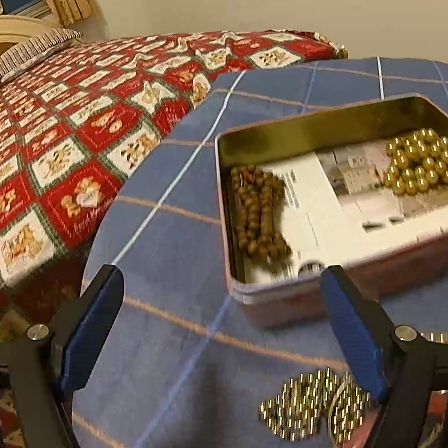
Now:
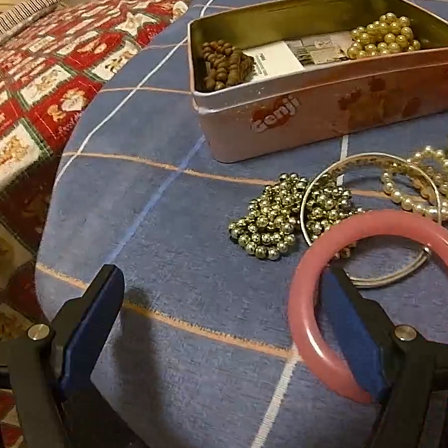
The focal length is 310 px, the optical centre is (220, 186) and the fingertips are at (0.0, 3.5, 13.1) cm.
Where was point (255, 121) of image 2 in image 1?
[290, 303]
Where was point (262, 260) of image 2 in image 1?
[285, 441]
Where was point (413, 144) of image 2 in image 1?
[440, 316]
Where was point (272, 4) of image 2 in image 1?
[305, 117]
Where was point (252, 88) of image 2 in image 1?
[290, 285]
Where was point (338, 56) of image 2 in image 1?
[373, 181]
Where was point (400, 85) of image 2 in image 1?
[436, 252]
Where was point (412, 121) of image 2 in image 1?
[443, 280]
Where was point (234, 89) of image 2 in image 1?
[272, 284]
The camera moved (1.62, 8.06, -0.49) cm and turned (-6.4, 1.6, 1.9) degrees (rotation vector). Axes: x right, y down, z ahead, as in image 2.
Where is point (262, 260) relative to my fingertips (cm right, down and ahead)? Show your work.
Same point in image 1: (285, 441)
Lens distortion: too large to triangulate
Estimated depth ≈ 13.2 cm
Right of the camera = (x − centre x) × depth / focal length = (262 − 220) × 13.2 / 310 = 1.8 cm
Down from the camera = (y − centre y) × depth / focal length = (260 − 186) × 13.2 / 310 = 3.2 cm
Offset = (right, down, depth) − fingertips = (1.8, 3.2, 13.2) − (0.0, 3.5, 13.1) = (1.8, -0.3, 0.1) cm
Would closing now pinch that exact spot? yes
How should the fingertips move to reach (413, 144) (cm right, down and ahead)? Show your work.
Same point in image 1: (440, 316)
Lens distortion: too large to triangulate
Estimated depth ≈ 16.0 cm
Right of the camera ≈ 11.7 cm
Down from the camera ≈ -2.5 cm
Offset = (right, down, depth) − fingertips = (11.7, -2.5, 16.0) − (0.0, 3.5, 13.1) = (11.7, -6.0, 2.9) cm
Would closing now pinch that exact spot? no
